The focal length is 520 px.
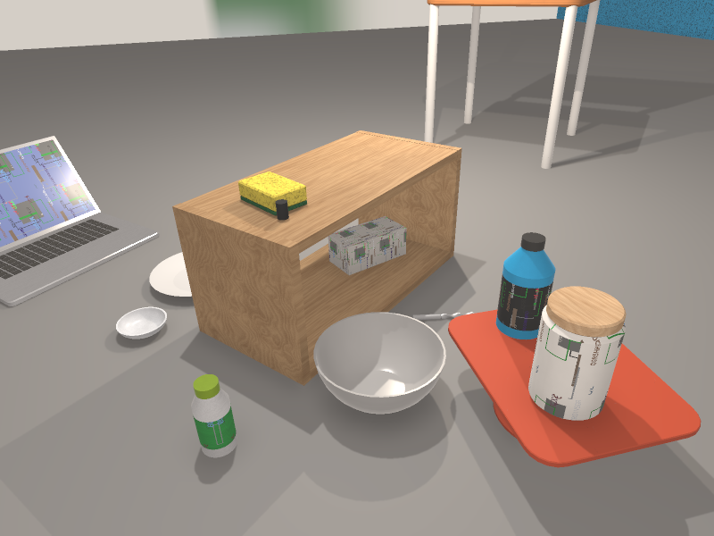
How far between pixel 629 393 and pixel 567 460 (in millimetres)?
145

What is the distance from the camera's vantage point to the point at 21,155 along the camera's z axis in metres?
1.22

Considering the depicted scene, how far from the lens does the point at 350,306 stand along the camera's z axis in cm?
92.1

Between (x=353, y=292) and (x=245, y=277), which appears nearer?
(x=245, y=277)

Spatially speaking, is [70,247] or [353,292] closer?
[353,292]

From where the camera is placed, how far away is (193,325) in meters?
0.91

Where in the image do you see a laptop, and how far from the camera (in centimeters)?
(53, 222), 123.7 centimeters

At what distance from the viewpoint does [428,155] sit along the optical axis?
95.5 centimetres

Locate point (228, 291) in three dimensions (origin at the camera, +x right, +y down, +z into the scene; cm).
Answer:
(-19.5, 3.6, 78.9)

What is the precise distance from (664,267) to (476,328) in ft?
1.76

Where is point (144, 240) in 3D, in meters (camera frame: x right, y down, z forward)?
(-0.484, -0.062, 1.184)

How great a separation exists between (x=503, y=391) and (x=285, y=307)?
0.31 m

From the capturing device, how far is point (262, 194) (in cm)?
74.4

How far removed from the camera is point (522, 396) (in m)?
0.63

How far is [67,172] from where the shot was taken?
4.223 ft

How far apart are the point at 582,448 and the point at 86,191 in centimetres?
125.1

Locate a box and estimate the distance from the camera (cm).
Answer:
(367, 245), 100.8 cm

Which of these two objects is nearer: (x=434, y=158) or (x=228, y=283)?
(x=228, y=283)

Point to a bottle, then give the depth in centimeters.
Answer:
(525,288), 68.4 centimeters

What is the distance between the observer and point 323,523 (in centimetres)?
58.2
